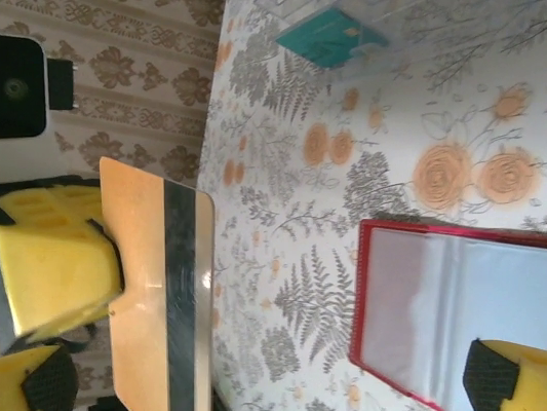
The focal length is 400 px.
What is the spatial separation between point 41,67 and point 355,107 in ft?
0.748

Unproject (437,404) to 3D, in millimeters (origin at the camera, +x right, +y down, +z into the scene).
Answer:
(90, 109, 219)

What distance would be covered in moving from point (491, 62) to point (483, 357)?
7.45 inches

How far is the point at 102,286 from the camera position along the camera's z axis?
11.5 cm

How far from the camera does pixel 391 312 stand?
25.3 cm

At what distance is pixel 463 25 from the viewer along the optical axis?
0.786 ft

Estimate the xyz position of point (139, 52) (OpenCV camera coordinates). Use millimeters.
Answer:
(-229, -259, 677)

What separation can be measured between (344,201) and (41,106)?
8.82 inches

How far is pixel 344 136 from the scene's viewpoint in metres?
0.334

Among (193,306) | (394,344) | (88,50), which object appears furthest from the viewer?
(88,50)

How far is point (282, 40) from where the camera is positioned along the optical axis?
0.337 metres

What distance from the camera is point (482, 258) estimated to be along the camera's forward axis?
0.673ft

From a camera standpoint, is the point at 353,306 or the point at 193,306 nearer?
the point at 193,306

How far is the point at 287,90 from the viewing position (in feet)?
1.412

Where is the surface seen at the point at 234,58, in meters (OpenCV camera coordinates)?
(-0.058, -0.218, 0.593)

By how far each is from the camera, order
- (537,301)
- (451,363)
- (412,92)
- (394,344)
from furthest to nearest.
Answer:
1. (412,92)
2. (394,344)
3. (451,363)
4. (537,301)

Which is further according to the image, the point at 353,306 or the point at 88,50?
the point at 88,50

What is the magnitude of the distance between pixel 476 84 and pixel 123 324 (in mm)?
220

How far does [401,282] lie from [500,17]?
0.519 feet

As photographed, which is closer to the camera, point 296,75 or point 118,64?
point 296,75

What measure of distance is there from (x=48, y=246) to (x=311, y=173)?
0.279m

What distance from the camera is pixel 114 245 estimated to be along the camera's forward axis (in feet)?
0.386

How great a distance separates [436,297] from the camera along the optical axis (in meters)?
0.225
